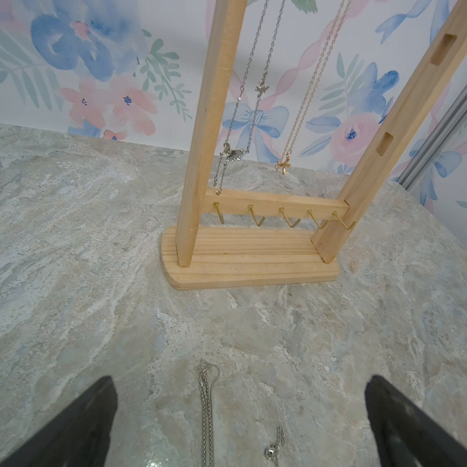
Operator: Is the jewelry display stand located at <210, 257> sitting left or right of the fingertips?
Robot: Left
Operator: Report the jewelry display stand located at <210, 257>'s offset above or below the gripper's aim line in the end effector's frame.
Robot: 7.6 cm down
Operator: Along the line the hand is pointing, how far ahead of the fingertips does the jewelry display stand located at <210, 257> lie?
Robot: Roughly 21.3 cm
